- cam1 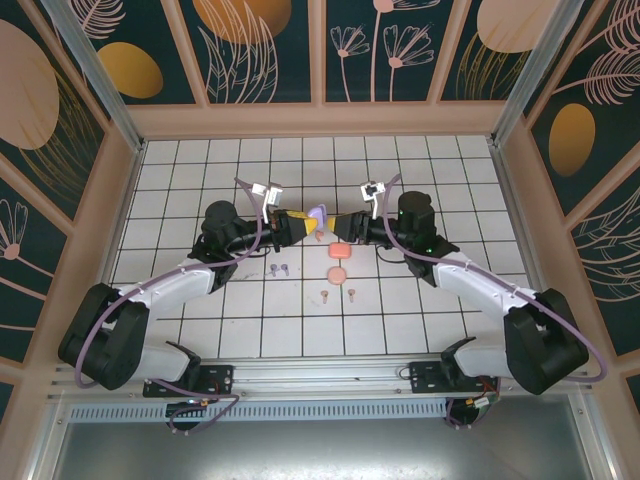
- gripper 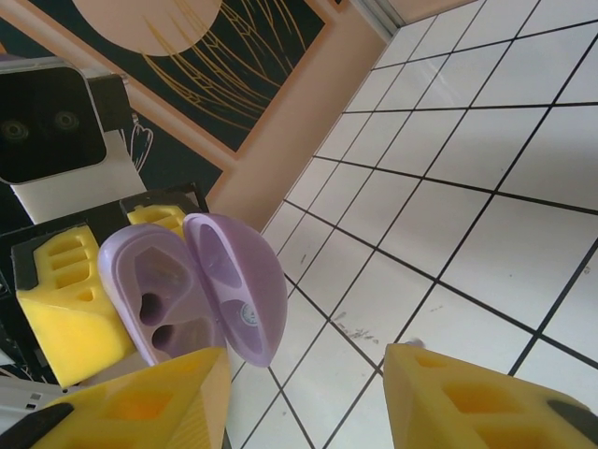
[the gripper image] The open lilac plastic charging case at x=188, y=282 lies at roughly 10.7 centimetres from the camera.
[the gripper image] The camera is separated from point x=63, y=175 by 15.7 centimetres.
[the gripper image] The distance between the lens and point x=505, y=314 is 28.2 centimetres.
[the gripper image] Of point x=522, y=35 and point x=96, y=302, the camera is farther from point x=522, y=35.
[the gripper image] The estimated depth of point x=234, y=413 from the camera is 47.9 centimetres.
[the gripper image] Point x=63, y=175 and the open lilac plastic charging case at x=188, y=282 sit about 9.4 centimetres from each other.
